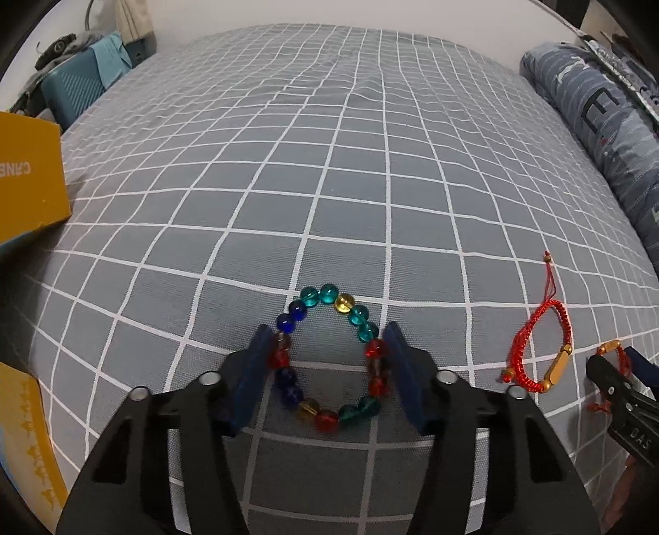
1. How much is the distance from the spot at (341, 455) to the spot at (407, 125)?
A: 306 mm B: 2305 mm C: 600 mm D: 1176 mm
A
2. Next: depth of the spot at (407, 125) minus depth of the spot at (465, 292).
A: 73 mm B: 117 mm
B
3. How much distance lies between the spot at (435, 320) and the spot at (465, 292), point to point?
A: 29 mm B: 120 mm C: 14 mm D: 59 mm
A
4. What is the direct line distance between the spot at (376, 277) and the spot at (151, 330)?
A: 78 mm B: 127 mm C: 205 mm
B
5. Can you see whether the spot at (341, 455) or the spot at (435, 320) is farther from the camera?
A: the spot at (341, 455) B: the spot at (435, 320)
B
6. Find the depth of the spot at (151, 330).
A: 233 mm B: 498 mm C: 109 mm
C
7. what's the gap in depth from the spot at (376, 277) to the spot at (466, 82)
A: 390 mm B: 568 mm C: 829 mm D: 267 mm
D
